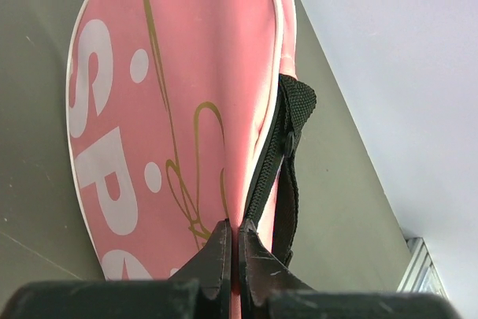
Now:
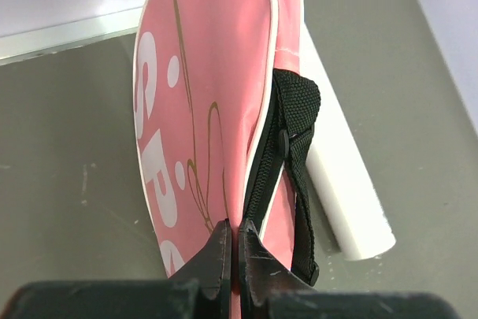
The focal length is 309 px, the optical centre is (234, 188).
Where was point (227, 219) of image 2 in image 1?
moved
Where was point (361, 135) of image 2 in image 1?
hidden
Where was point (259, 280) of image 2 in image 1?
on the gripper
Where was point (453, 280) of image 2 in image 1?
[337, 239]
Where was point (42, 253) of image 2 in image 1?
out of view
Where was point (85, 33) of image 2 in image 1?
out of view
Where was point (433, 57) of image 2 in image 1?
[307, 35]
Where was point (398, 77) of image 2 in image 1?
hidden
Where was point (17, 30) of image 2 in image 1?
out of view
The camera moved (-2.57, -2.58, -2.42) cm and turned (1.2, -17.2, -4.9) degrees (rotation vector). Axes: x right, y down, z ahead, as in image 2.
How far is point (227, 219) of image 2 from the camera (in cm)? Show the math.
Match in image 1: it moved, so can't triangulate
Estimated depth ≈ 13.9 cm
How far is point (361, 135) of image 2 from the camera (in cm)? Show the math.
Match in image 1: hidden, so can't triangulate
Estimated depth ≈ 44.9 cm
